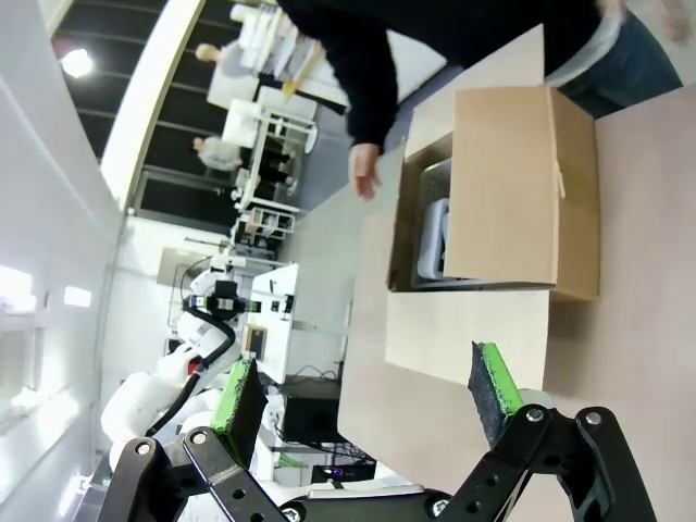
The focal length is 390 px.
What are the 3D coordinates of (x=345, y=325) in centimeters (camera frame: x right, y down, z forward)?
(-3.1, 45.0, 317.3)

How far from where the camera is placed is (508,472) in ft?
0.256

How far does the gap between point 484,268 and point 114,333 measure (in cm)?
514.7

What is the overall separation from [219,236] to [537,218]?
4.829m

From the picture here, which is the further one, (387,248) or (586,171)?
(387,248)

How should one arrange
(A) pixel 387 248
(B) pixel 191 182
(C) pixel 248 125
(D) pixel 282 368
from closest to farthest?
1. (A) pixel 387 248
2. (D) pixel 282 368
3. (C) pixel 248 125
4. (B) pixel 191 182

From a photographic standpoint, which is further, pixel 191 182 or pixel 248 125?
pixel 191 182

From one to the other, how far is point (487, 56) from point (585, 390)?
528 millimetres

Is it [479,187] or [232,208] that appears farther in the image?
[232,208]

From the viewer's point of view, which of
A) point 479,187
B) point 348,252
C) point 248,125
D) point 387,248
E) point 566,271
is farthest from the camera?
point 248,125

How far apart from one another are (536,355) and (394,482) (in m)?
0.656

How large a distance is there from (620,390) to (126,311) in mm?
5190

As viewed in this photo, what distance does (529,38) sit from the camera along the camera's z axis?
18.32 inches

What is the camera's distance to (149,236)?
4553mm

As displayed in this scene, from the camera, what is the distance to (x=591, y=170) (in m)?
0.435

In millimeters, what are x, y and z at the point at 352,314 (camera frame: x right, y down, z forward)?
(10, 120, 1056)

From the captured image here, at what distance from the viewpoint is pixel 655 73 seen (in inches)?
18.77

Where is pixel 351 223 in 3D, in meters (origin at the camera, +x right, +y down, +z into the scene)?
(0.022, -0.397, 3.385)

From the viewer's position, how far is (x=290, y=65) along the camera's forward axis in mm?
2388

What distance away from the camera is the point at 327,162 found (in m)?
4.006

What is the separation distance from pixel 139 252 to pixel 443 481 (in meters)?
4.847

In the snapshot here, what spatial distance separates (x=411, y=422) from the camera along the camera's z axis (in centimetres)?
72.5

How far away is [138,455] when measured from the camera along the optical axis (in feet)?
0.300
